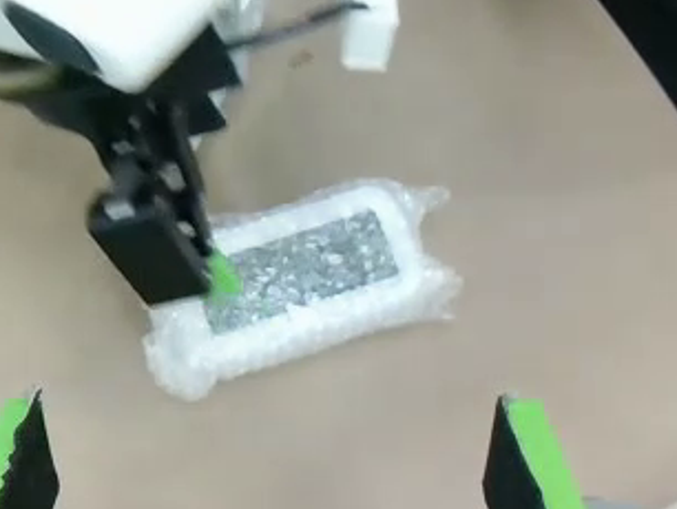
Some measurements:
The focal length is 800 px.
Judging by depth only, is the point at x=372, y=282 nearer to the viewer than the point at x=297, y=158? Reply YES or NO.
YES

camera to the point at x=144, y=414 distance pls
44.6cm

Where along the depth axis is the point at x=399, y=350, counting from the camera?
47.9cm

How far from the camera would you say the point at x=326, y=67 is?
53.4cm

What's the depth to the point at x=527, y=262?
50.9cm

